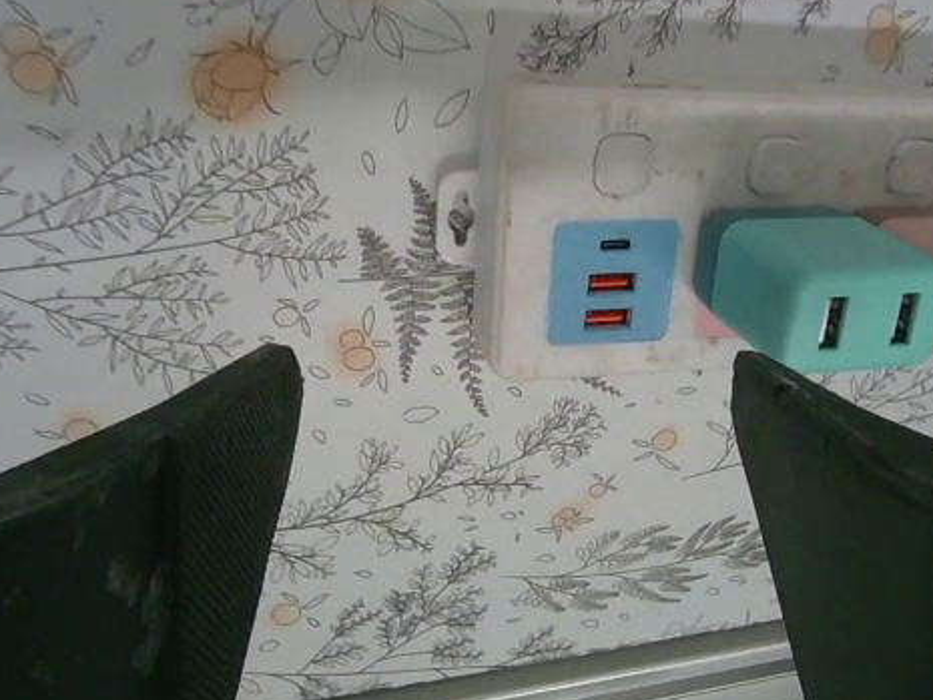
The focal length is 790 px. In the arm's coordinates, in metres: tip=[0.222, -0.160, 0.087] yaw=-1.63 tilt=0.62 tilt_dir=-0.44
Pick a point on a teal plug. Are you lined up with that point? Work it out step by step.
Teal plug: at (831, 311)
Where the gripper would land if lowered straight down: (445, 252)
Gap right in the picture ≈ 0.073 m
Gap up in the picture ≈ 0.001 m
Picture right, in the arm's axes = (cos(yaw), sin(yaw)) = (cos(-1.63), sin(-1.63)) = (-0.059, -0.998)
Picture up, in the arm's axes = (-sin(yaw), cos(yaw)) = (0.998, -0.059)
Move = gap right × picture right + gap up × picture up = 0.073 × (-0.059, -0.998) + 0.001 × (0.998, -0.059) = (-0.003, -0.073) m
Goal = tip + move = (0.222, -0.160) + (-0.003, -0.073) = (0.219, -0.233) m
Length of the move = √((-0.003)² + (-0.073)²) = 0.073 m
Lined up (within 0.02 m)? 0.073 ≥ 0.02, so no
